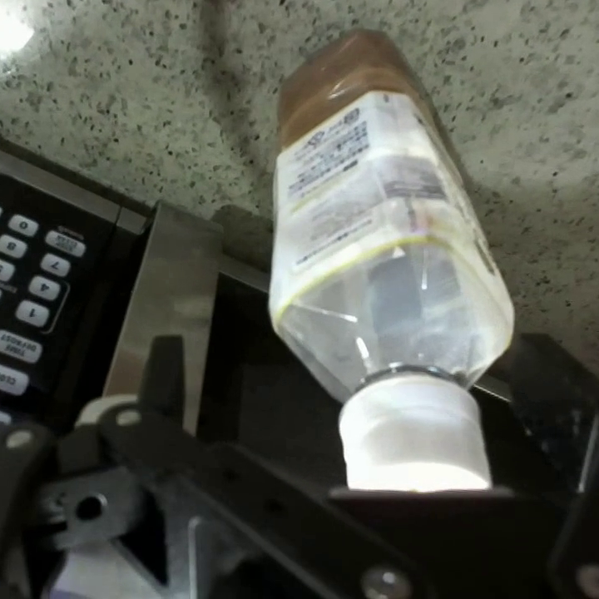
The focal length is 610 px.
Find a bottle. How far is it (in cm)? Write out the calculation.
Location: (388, 296)
Opposite edges: (272, 319), (482, 234)
Span in pixels = √((482 − 272)² + (319 − 234)²) = 227 px
Actual span ≈ 6.3 cm
Distance from the camera = focal length × actual span / span in pixels = 610 × 6.3 / 227 = 16.9 cm
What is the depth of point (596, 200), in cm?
32.8
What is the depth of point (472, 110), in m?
0.299
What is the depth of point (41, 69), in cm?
29.8
